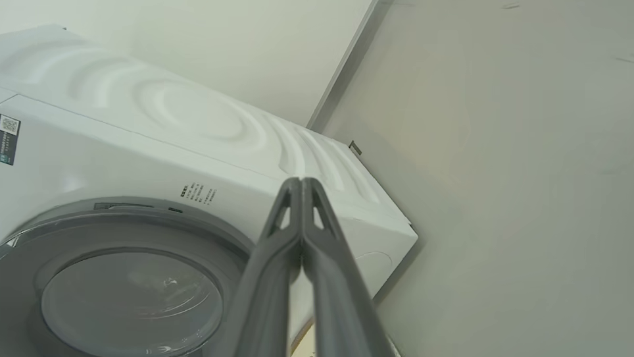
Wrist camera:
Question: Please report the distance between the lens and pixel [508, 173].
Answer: 582 millimetres

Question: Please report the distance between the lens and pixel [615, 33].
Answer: 505 millimetres

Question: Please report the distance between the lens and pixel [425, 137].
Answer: 787 millimetres

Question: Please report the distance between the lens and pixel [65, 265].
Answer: 478 millimetres

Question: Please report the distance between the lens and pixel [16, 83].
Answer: 389 millimetres

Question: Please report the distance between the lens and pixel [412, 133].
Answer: 830 millimetres

